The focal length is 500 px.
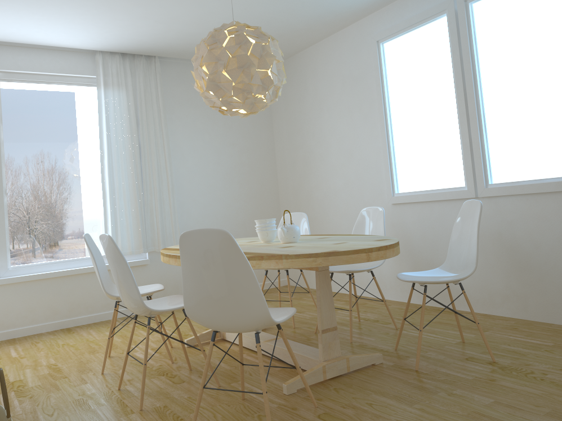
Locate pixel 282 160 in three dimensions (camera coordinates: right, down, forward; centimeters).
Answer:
(2, -62, 607)

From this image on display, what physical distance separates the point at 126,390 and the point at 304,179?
335 cm

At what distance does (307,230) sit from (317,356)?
1644 millimetres

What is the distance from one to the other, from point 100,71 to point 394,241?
375cm

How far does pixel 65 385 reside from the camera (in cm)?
309

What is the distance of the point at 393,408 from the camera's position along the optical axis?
91.8 inches

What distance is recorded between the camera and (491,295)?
3837 millimetres

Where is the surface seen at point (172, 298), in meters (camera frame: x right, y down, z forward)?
(-0.66, 0.53, 3.06)

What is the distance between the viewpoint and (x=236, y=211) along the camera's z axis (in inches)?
230

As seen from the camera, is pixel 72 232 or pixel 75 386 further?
pixel 72 232

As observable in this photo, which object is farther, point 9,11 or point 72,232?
point 72,232

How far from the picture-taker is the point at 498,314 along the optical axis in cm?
380

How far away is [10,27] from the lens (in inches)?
165

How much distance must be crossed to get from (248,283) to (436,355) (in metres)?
1.54

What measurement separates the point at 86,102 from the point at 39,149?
67 centimetres

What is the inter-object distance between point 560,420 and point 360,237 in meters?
1.39

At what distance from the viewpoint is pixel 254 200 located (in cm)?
599

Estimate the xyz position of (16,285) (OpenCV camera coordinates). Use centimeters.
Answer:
(-241, 68, 459)

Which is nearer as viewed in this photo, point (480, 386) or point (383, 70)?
point (480, 386)

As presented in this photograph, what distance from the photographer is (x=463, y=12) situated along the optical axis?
12.3ft

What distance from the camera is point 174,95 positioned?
549cm

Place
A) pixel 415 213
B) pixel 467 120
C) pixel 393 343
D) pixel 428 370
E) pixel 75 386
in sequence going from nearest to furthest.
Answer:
pixel 428 370
pixel 75 386
pixel 393 343
pixel 467 120
pixel 415 213

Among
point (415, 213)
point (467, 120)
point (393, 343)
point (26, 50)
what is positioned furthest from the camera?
point (26, 50)
